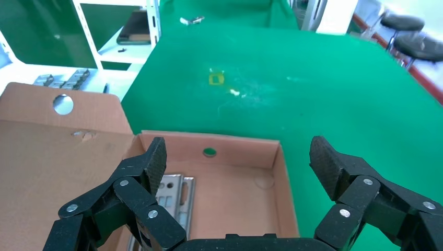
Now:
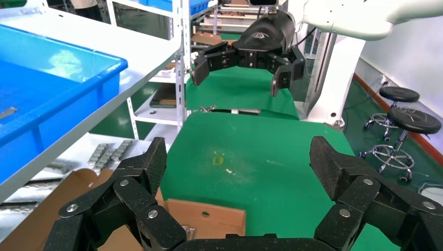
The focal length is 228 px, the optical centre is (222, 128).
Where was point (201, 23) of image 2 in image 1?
out of view
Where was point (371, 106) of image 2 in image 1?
hidden
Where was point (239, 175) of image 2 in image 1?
[252, 96]
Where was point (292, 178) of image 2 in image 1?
[328, 97]
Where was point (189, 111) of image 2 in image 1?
hidden
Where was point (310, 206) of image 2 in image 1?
[364, 133]
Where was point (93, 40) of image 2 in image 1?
out of view
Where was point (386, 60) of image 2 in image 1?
out of view
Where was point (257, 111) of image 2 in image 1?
hidden
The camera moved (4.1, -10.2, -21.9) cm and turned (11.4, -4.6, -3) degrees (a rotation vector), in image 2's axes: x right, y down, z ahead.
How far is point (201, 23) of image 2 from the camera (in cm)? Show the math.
In image 1: out of view, so can't triangulate
Estimated depth ≈ 236.0 cm
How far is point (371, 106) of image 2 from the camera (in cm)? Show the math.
In image 1: hidden, so can't triangulate
Estimated depth ≈ 279.4 cm
